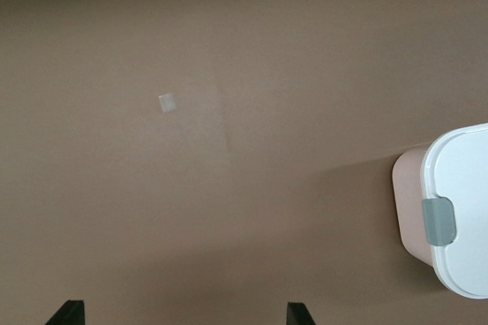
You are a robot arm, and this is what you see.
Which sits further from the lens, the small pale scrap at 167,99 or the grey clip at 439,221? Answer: small pale scrap
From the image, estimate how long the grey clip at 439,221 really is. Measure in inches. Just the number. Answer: 2.5
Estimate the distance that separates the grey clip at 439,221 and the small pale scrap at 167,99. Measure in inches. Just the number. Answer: 17.6
